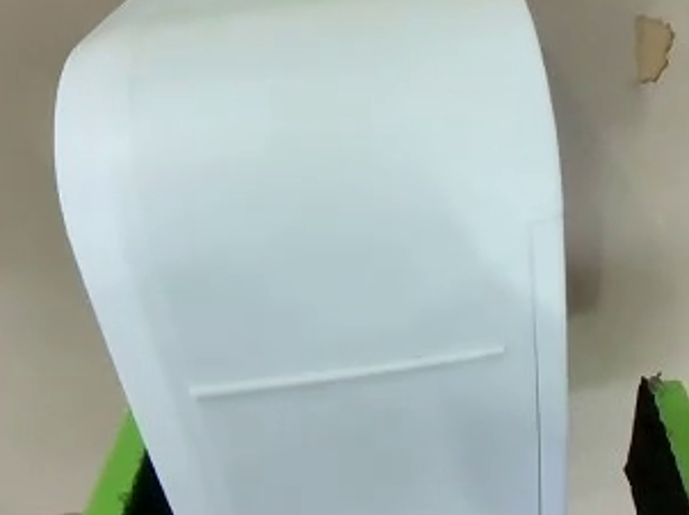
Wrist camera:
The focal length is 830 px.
**Find the depth of the spot at (325, 1). Reply in plain English.**
The camera is separated from the spot at (325, 1) by 7.5 cm.

**Calculate the distance from the spot at (411, 135) to the spot at (156, 301). Reply in plain English.**
As the crow flies, the spot at (411, 135) to the spot at (156, 301) is 3.0 cm.

**Okay, the spot at (642, 156) versus the spot at (598, 372): which one's closer to the camera? Reply in plain English.**
Depth-wise, of the spot at (642, 156) and the spot at (598, 372), the nearer is the spot at (642, 156).

